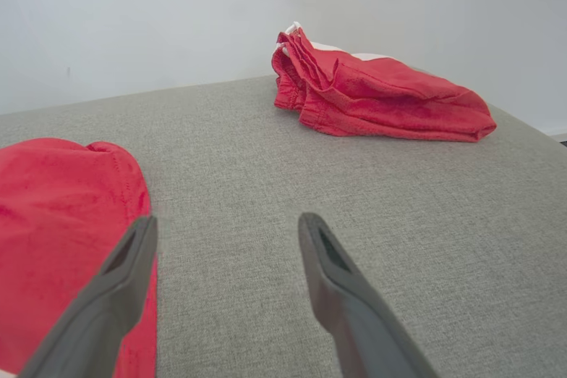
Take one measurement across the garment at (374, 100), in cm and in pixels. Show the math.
True size ≈ 19.7 cm
Edge pixels: (272, 63), (479, 140)
Apparent size = √((479 − 272)² + (140 − 63)²) = 221 px
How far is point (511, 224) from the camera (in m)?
0.214
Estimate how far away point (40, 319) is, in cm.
15.6
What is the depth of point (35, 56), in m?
0.530
